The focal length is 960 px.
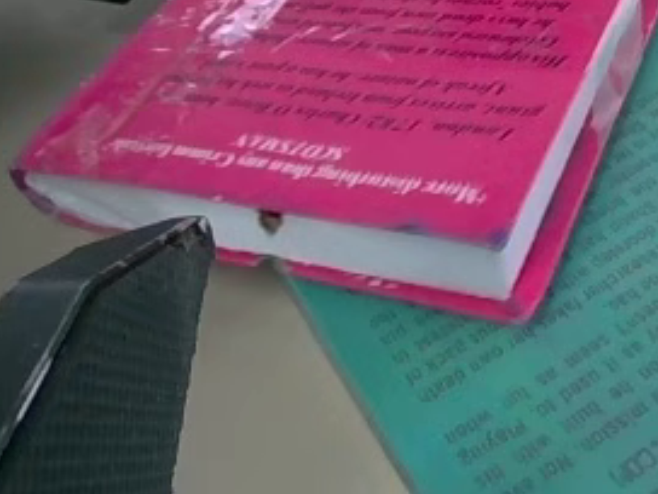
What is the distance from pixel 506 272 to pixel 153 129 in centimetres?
12.3

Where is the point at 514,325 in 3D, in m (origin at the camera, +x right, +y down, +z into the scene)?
(0.048, 0.020, 0.246)

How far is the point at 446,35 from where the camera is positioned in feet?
0.911

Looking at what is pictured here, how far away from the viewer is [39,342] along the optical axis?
7.3 cm

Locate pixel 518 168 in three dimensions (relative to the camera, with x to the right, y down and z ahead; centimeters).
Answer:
(4.7, -1.9, 23.1)

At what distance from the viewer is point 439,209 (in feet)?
0.756

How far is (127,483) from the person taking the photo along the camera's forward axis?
0.082m

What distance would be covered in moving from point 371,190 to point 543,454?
0.252 feet

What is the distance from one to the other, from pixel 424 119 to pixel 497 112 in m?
0.020

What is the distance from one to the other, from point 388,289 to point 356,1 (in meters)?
0.104

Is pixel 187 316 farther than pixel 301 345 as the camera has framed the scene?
No

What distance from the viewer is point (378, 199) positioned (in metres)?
0.240

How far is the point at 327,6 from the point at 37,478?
0.262 m

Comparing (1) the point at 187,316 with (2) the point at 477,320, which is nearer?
(1) the point at 187,316

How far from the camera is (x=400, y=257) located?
242 mm

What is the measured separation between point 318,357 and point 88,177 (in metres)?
0.085

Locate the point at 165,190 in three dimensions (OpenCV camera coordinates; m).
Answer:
(-0.045, -0.016, 0.273)

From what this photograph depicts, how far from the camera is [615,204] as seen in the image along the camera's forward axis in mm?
261

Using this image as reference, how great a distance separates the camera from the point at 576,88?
0.244 m

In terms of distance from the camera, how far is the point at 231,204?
260 millimetres
